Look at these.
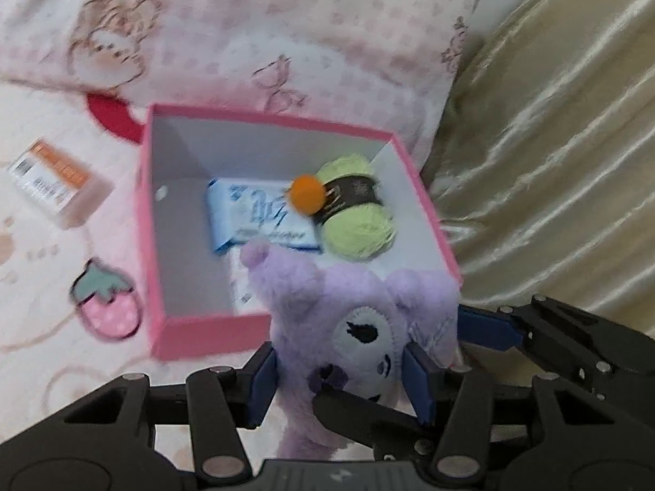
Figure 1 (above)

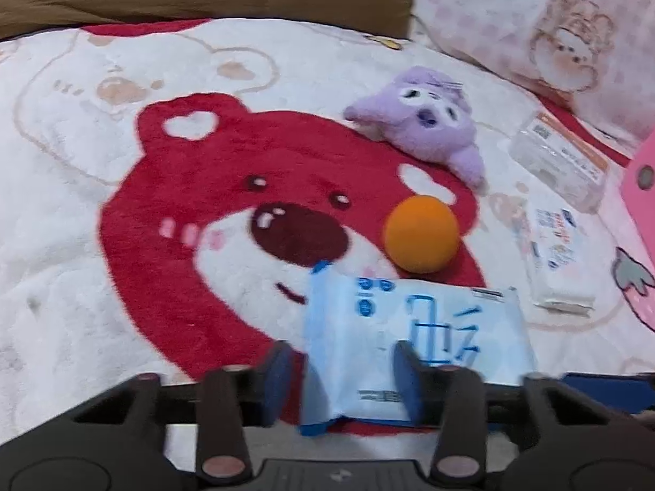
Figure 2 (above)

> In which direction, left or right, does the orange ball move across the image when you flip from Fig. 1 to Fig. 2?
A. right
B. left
A
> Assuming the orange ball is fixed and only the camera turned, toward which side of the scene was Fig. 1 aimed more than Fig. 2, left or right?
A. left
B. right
B
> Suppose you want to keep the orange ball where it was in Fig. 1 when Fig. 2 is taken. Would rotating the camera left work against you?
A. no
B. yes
B
